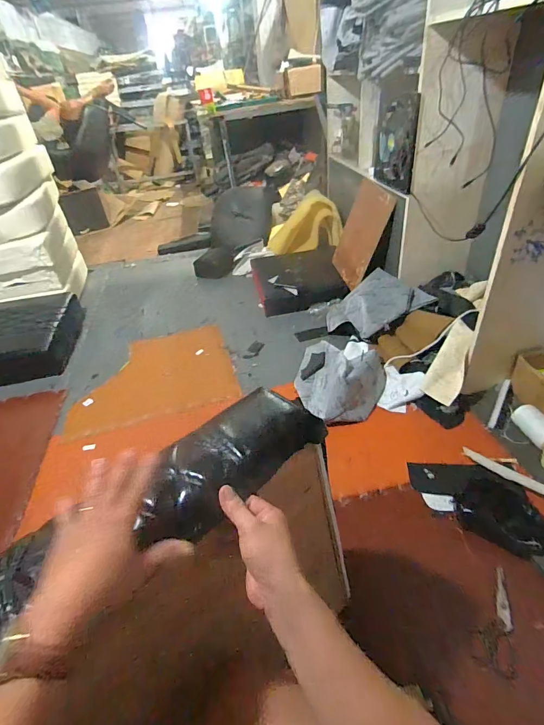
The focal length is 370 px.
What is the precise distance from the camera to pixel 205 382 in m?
1.40

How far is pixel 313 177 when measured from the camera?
7.574 feet

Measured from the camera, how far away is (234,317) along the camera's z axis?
1.79 metres

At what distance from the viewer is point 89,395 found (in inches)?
57.36

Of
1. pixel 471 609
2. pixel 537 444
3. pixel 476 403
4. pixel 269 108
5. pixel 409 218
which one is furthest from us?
pixel 269 108

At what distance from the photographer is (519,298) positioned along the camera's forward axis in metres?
1.09

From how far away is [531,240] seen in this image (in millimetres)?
959

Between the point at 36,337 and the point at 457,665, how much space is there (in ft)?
5.80

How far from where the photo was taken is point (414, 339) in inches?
54.27

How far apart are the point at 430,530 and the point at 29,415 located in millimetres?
1421

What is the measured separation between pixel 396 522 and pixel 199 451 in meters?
0.72

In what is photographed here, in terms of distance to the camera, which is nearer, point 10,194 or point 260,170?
point 10,194

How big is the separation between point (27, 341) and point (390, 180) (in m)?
1.63

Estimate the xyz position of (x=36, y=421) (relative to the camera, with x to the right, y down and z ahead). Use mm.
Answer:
(-878, 220, 1387)

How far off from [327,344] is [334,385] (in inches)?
10.17

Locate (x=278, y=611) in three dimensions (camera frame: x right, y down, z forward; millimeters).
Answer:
(7, 260, 388)

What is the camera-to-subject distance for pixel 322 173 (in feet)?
7.29

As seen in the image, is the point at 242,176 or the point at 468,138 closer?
the point at 468,138

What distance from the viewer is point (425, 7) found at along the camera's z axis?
1.05 metres

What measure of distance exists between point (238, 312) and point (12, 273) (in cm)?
114.0

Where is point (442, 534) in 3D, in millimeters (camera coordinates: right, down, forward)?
(428, 432, 934)

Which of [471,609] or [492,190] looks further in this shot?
[492,190]

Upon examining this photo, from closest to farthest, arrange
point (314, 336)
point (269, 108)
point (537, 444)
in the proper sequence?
point (537, 444)
point (314, 336)
point (269, 108)
